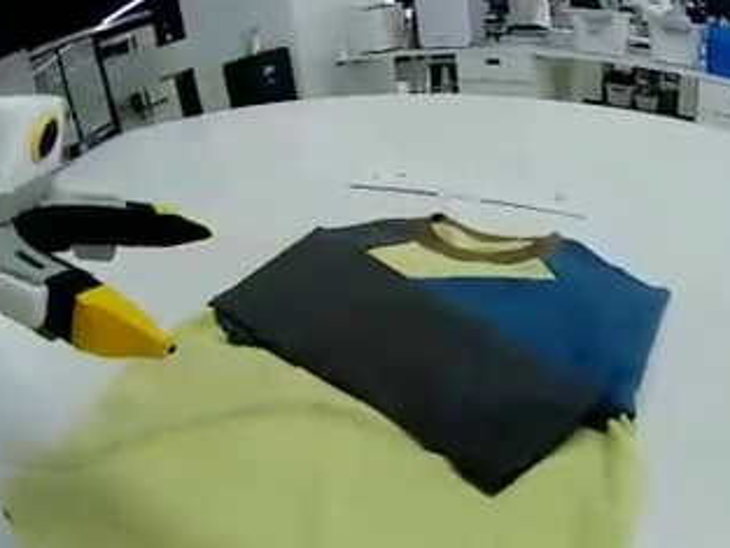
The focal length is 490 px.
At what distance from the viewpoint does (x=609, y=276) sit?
0.356 meters

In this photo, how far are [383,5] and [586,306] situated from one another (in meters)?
2.629

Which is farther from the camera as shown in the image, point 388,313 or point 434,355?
point 388,313

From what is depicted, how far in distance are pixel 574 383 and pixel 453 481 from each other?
95 millimetres

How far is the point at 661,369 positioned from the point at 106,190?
1067 millimetres

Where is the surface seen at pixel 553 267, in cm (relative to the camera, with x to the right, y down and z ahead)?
(15.1, -1.0, 37.7)

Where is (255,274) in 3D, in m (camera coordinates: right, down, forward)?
(-0.099, -0.002, 0.438)

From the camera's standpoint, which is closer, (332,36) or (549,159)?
(549,159)

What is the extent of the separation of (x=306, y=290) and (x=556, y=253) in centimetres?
21.0

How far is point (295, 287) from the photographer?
1.329 ft

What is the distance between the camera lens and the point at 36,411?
33.7 centimetres

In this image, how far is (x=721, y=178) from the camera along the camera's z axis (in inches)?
21.52

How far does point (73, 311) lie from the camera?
0.182 metres

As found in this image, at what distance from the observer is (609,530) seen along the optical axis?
0.180 m

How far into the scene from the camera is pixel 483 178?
581 mm

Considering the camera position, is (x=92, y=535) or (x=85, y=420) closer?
(x=92, y=535)

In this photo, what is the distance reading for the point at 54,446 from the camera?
0.972 feet
